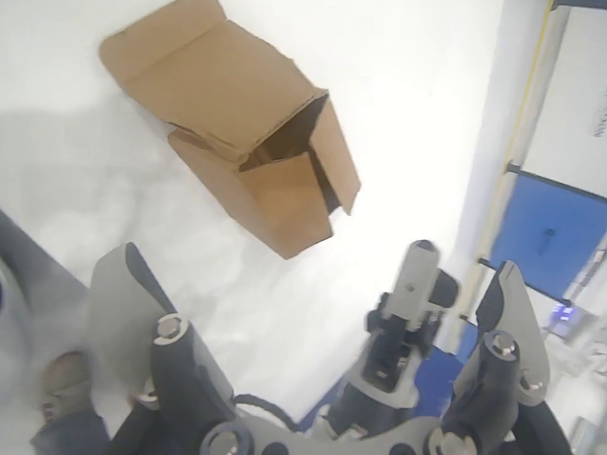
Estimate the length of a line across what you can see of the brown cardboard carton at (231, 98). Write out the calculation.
Real size ~ 14.9 cm
Edge pixels: (157, 11), (329, 213)
Size in pixels = sqrt((329 - 157)**2 + (213 - 11)**2) = 265 px
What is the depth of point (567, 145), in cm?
265.7
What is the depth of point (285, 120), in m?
0.159
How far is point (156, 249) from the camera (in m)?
0.224
